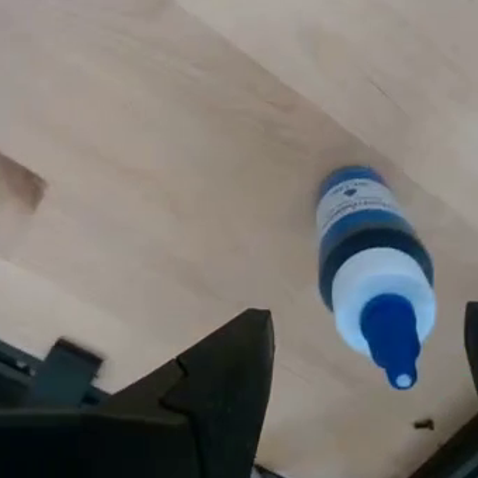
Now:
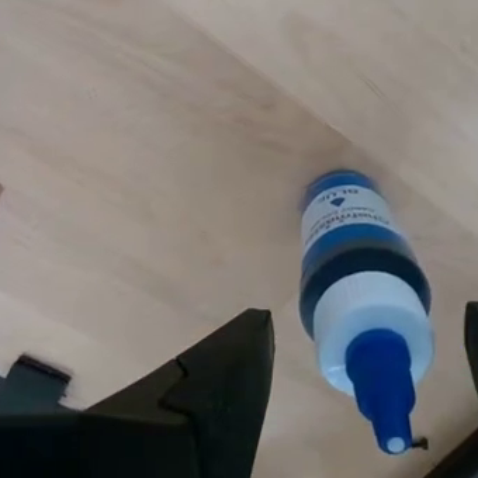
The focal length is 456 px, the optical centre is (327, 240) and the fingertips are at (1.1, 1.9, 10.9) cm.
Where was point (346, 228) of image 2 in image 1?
[358, 213]
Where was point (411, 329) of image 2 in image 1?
[416, 295]
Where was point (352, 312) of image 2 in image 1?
[366, 280]
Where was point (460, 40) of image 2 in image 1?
[459, 47]
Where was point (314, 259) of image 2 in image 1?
[330, 240]
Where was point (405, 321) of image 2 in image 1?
[411, 288]
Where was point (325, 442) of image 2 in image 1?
[338, 419]
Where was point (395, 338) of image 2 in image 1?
[403, 302]
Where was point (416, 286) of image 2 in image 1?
[421, 260]
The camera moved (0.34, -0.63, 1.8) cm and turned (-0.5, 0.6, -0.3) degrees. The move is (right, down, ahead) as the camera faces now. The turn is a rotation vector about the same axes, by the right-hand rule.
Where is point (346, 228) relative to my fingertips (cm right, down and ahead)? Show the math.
Match in image 1: (358, 213)
Lens distortion: small
With the camera's turn undone = (358, 213) rotated by (0.5, -0.6, 0.3) degrees = (353, 209)
Parallax in y = 209 - 228 = -19 px
Pixels from centre = 209 - 240 = -31 px
Depth = (focal length · move down - pixels from centre · move ahead) / parallax = (456 · (-0.63) - (-31) · 1.8) / (-19) = (-287.28 - (-55.8)) / (-19) = -231.48 / (-19) = 12.2 cm
Right of the camera = (x - centre x) · depth / focal length = (346 - 327) · 12.2 / 456 = 0.5 cm
Down from the camera = (y - centre y) · depth / focal length = (228 - 240) · 12.2 / 456 = -0.3 cm
Offset = (right, down, depth) - fingertips = (0.5, -0.3, 12.2) - (1.1, 1.9, 10.9) = (-0.6, -2.2, 1.3) cm
Between the fingers? no
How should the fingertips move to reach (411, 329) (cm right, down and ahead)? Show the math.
Match in image 1: (416, 295)
Lens distortion: small
With the camera's turn undone = (416, 295) rotated by (0.5, -0.6, 0.3) degrees = (411, 291)
Parallax in y = 291 - 329 = -38 px
Pixels from centre = 291 - 240 = 51 px
Depth = (focal length · move down - pixels from centre · move ahead) / parallax = (456 · (-0.63) - 51 · 1.8) / (-38) = (-287.28 - 91.8) / (-38) = -379.08 / (-38) = 10.0 cm
Right of the camera = (x - centre x) · depth / focal length = (411 - 327) · 10.0 / 456 = 1.8 cm
Down from the camera = (y - centre y) · depth / focal length = (329 - 240) · 10.0 / 456 = 2.0 cm
Offset = (right, down, depth) - fingertips = (1.8, 2.0, 10.0) - (1.1, 1.9, 10.9) = (0.7, 0.1, -0.9) cm
Between the fingers? yes
